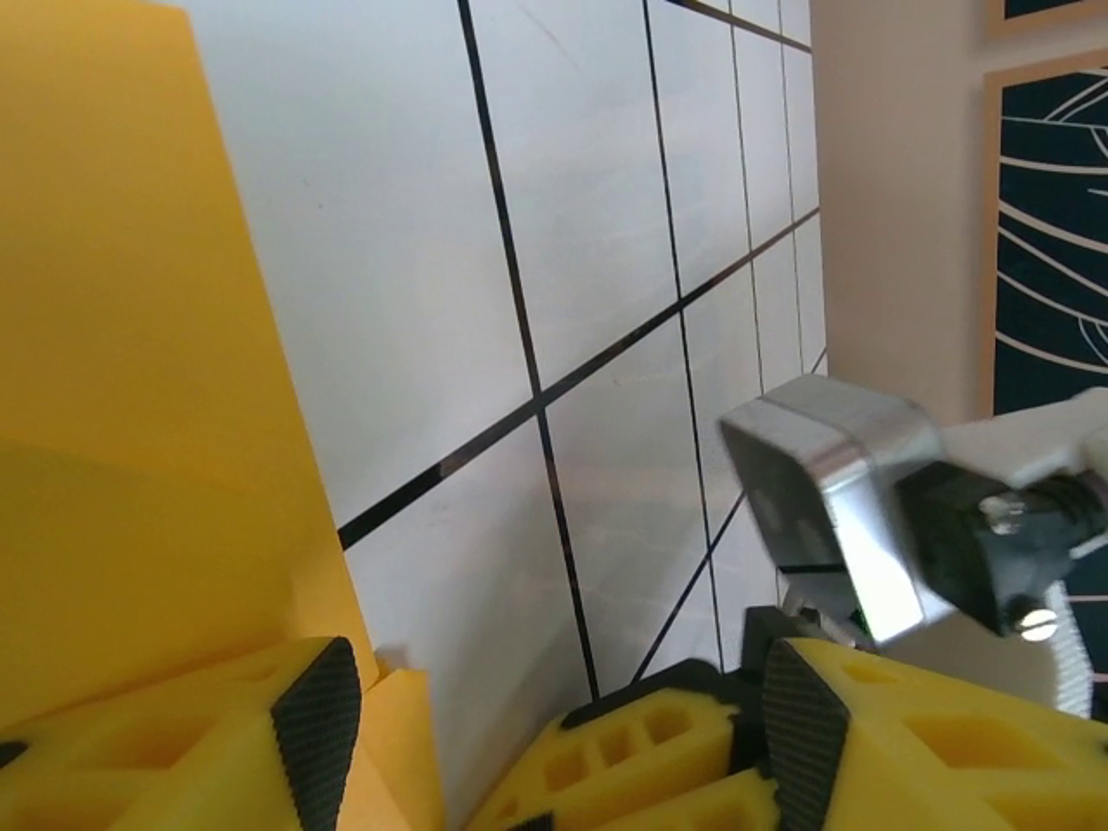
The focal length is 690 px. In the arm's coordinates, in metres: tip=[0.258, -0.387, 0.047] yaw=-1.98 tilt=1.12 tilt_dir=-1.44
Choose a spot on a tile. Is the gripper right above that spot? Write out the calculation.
Tile: at (456, 575)
Where the gripper would land: (362, 629)
Gap right in the image ≈ 0.025 m
Gap up in the image ≈ 0.004 m
Image right, in the arm's axes = (cos(yaw), sin(yaw)) = (cos(-1.98), sin(-1.98)) = (-0.398, -0.917)
Image up, in the arm's axes = (-sin(yaw), cos(yaw)) = (0.917, -0.398)
Move = gap right * image right + gap up * image up = 0.025 * (-0.398, -0.917) + 0.004 * (0.917, -0.398) = (-0.006, -0.025) m
New position = tip + move = (0.258, -0.387) + (-0.006, -0.025) = (0.252, -0.412) m
Length of the move = sqrt((-0.006)^2 + (-0.025)^2) = 0.026 m
Lined up (within 0.02 m)? 0.026 >= 0.02, so no
